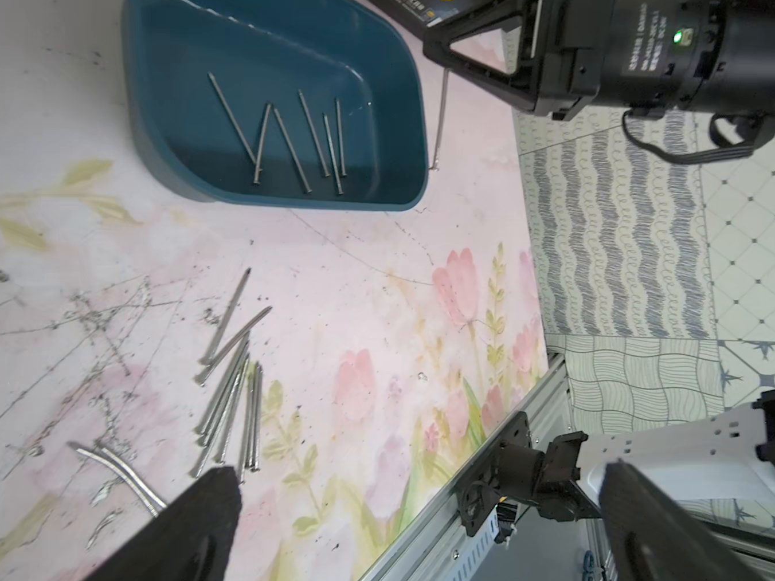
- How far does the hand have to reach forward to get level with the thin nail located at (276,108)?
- Approx. 29.3 cm.
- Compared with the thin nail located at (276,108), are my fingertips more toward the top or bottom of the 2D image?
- The fingertips are nearer the bottom of the 2D image than the thin nail located at (276,108).
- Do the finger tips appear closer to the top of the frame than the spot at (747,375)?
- No.
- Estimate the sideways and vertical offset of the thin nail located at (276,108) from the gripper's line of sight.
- Slide 12.3 cm left and 5.4 cm up.
